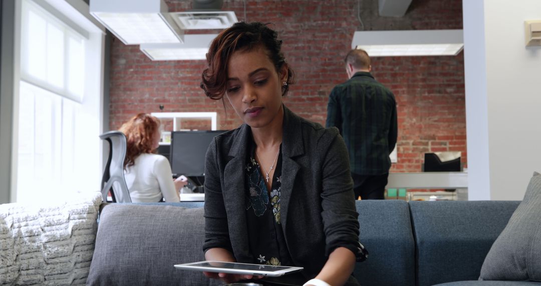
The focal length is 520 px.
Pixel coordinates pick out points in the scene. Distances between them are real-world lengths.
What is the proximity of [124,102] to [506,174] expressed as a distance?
5864mm

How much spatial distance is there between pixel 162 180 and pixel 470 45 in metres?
2.17

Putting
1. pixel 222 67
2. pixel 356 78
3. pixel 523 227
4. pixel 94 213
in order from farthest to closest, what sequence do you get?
pixel 356 78
pixel 94 213
pixel 523 227
pixel 222 67

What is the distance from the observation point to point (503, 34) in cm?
275

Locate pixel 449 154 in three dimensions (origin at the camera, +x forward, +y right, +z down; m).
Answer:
(4.83, 1.67, 0.11)

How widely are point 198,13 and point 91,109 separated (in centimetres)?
324

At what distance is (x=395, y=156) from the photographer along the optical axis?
6.93 meters

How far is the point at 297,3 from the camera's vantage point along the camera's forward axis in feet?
24.1

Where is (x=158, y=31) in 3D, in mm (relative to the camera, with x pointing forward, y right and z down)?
(4914, -1064, -1054)

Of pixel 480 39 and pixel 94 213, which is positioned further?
pixel 480 39

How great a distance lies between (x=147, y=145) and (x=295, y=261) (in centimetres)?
255

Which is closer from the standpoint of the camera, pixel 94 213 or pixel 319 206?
pixel 319 206

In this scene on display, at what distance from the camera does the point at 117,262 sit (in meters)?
2.05

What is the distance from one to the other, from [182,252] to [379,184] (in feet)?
5.50

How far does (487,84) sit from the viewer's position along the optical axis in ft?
8.98

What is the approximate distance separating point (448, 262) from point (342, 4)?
5.84 meters

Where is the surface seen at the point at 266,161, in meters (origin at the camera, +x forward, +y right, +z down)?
(1.50, -0.01, 0.05)

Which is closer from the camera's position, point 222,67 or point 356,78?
point 222,67

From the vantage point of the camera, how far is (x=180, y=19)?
4848mm

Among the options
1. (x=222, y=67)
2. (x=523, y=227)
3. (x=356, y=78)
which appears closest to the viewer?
(x=222, y=67)

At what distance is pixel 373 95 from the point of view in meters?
3.41

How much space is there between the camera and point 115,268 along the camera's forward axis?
6.68ft

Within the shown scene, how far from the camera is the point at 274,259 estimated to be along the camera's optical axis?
140 centimetres
